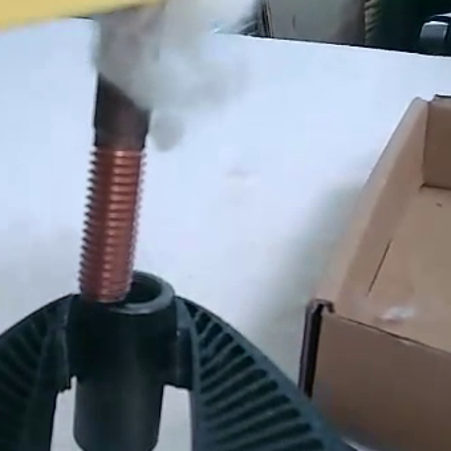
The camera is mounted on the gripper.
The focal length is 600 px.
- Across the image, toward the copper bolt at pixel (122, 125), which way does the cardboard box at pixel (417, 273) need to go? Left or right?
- Left.
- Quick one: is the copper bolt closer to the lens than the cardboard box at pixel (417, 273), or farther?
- Closer.
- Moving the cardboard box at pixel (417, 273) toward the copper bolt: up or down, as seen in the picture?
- Up.
